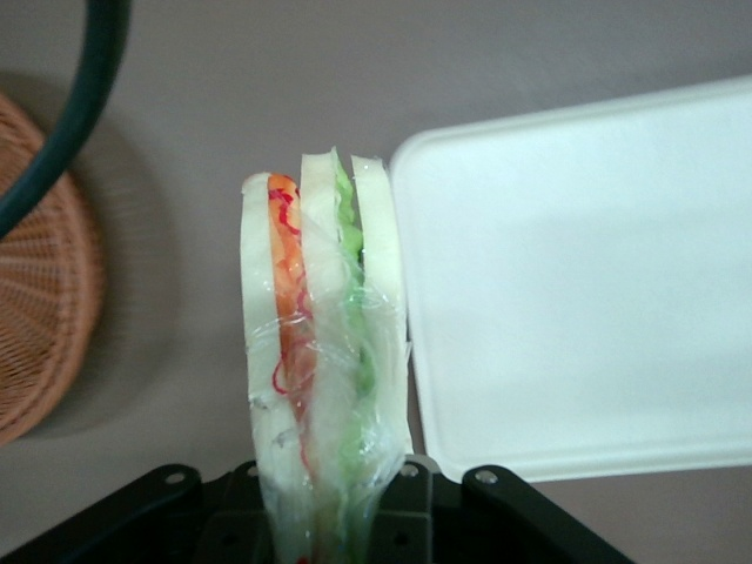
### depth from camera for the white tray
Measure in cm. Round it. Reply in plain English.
Relative to the camera, the white tray sits at a depth of 33 centimeters.

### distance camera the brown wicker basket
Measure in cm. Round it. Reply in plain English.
By my estimate, the brown wicker basket is 35 centimeters from the camera.

